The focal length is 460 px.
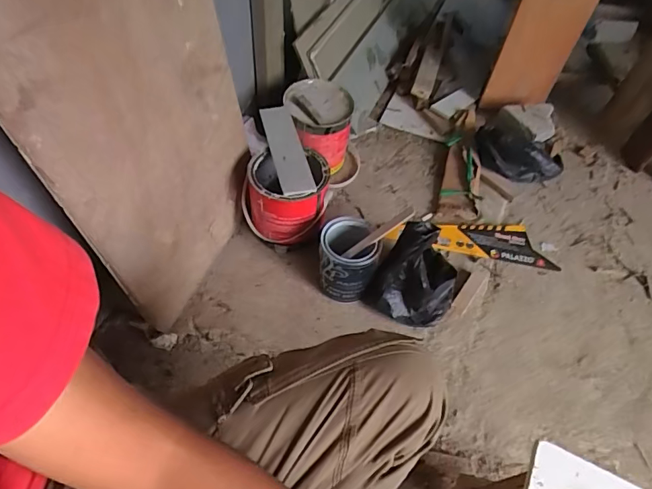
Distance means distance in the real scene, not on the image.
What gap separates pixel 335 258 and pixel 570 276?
1.671 feet

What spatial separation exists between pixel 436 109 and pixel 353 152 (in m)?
0.274

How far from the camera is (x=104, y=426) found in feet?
0.914

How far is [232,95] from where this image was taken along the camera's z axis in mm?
809

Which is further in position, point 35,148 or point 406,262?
point 406,262

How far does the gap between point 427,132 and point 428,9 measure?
2.274 ft

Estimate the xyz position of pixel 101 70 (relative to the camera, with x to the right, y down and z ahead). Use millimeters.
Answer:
(-260, -201, 529)

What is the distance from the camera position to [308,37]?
3.346 feet

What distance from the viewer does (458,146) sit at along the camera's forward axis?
3.620 feet

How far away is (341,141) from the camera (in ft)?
3.244

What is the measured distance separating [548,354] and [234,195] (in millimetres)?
650

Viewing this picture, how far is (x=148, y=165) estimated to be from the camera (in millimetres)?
649

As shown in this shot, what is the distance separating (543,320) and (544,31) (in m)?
0.623

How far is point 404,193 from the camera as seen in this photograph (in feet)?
3.481

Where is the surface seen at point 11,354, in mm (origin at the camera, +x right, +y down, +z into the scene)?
(-159, 56, 232)

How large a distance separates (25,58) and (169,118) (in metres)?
0.236

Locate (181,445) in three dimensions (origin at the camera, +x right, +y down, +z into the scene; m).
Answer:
(-0.099, 0.137, 0.312)

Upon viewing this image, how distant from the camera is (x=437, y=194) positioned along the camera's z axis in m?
1.037

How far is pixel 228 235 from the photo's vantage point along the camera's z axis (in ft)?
3.040

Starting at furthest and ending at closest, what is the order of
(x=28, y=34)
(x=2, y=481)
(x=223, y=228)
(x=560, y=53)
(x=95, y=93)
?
(x=560, y=53)
(x=223, y=228)
(x=95, y=93)
(x=28, y=34)
(x=2, y=481)

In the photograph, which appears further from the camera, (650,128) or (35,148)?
(650,128)

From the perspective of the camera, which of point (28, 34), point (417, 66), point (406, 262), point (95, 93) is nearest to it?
point (28, 34)

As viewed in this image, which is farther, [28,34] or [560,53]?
[560,53]
